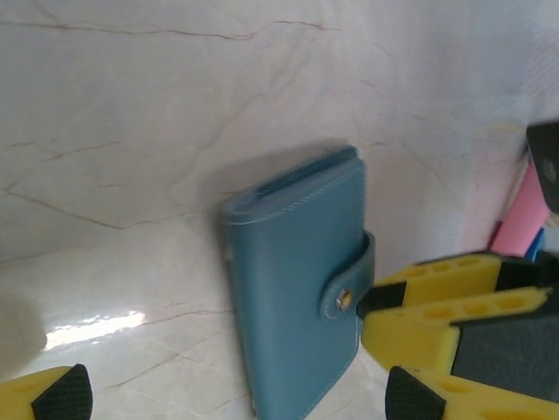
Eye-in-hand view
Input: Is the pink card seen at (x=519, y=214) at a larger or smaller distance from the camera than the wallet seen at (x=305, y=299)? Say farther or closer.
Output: farther
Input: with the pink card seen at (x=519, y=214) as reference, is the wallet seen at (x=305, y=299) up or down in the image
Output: down
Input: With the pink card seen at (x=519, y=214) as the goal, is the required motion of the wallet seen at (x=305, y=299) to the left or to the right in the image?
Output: right
